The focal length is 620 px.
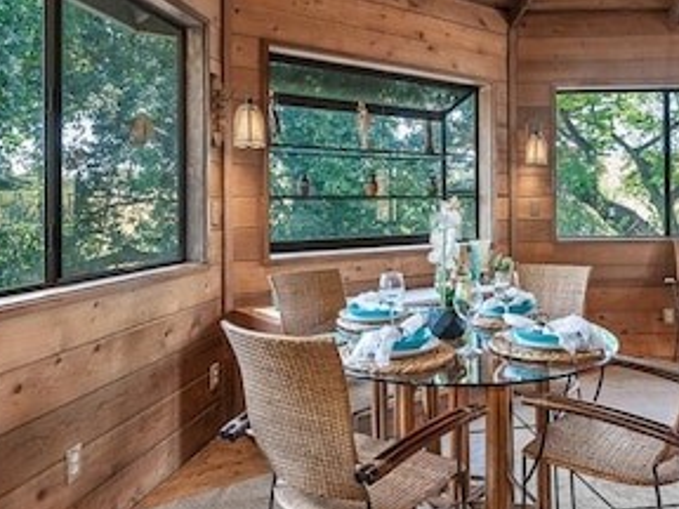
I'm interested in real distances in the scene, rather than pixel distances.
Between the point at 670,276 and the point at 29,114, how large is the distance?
432cm

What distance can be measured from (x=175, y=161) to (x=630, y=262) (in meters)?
3.41

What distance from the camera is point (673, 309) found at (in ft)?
14.7

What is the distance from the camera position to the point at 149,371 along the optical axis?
2842 millimetres

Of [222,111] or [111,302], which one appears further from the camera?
[222,111]

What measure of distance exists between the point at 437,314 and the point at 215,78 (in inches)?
72.4

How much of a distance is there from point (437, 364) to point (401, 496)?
377 mm

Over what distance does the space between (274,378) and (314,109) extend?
2582 mm

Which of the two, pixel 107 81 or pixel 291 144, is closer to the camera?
pixel 107 81

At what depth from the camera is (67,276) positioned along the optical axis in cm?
248

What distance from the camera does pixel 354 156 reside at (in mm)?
4093

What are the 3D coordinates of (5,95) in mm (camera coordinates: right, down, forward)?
(-1090, -543, 2199)

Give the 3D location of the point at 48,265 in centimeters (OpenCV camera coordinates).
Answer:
(-102, 2, 239)

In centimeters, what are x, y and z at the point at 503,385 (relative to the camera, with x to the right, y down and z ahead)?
(48, 37, 177)

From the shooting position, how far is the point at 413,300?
3.22 metres

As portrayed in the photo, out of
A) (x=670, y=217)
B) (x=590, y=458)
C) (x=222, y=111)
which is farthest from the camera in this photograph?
(x=670, y=217)

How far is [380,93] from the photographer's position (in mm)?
4173

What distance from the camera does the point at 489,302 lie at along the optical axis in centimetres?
251

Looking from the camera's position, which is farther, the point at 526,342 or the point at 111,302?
the point at 111,302

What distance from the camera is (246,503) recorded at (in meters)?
2.74

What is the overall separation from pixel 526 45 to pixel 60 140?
357cm

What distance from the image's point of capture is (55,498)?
2.34 metres

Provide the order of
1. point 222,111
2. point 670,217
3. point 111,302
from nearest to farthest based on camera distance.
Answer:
point 111,302
point 222,111
point 670,217
